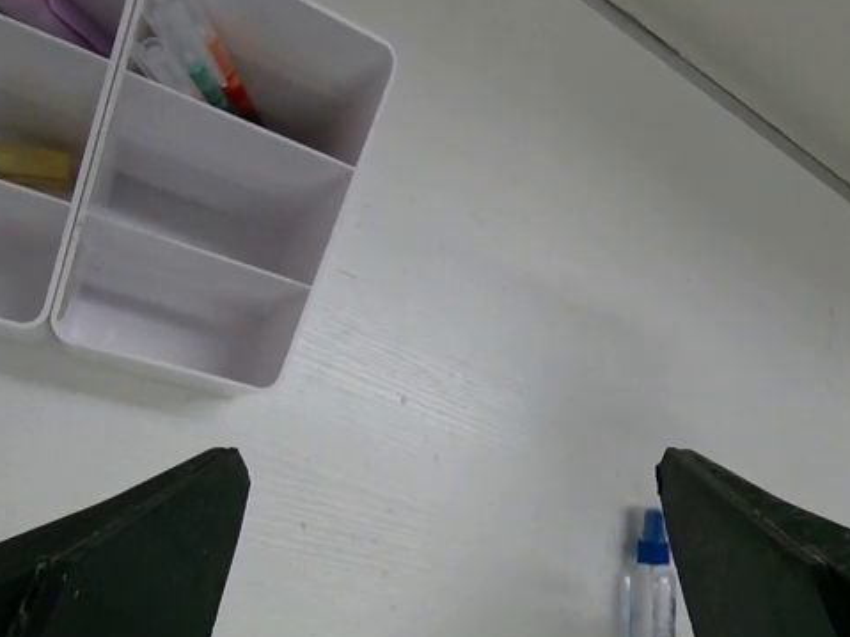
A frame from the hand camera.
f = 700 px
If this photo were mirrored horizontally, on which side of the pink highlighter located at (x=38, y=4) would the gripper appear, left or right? left
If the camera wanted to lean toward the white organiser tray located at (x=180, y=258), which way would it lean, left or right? left
